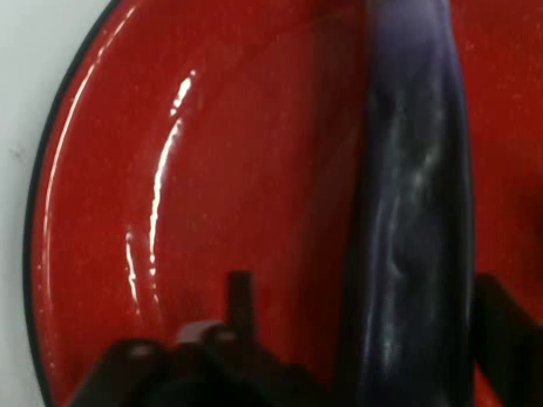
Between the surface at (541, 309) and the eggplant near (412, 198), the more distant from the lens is the surface at (541, 309).
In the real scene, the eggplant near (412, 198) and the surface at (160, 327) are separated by 0.091 m, point to point.
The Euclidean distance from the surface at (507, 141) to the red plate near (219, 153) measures 0.093 m.
